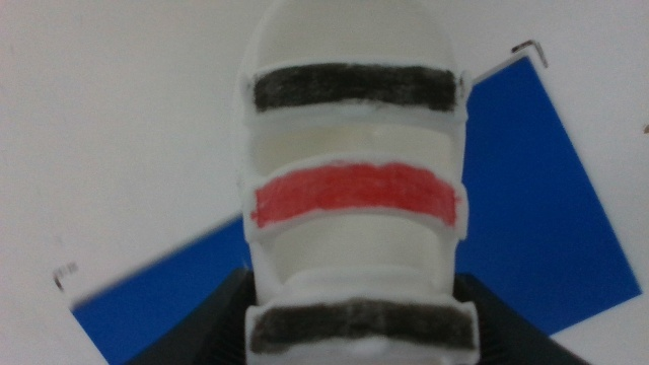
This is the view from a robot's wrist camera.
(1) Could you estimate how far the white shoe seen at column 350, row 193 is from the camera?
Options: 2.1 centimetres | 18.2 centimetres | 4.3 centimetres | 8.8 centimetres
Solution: 8.8 centimetres
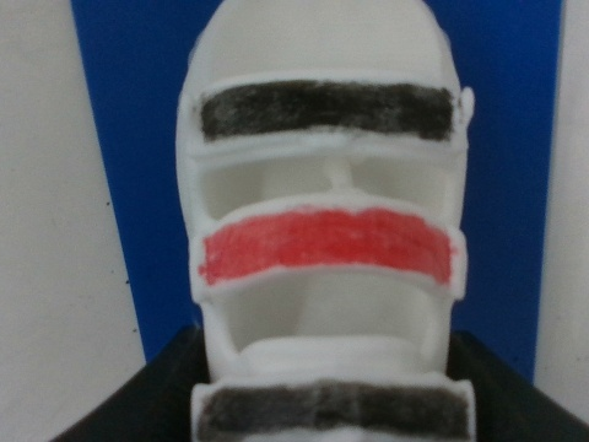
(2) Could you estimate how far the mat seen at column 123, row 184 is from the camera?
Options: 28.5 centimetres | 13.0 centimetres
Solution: 13.0 centimetres
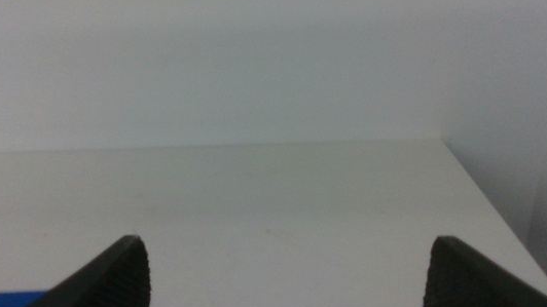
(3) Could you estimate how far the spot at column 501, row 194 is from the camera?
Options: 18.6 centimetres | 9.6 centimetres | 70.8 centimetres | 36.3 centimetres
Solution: 70.8 centimetres
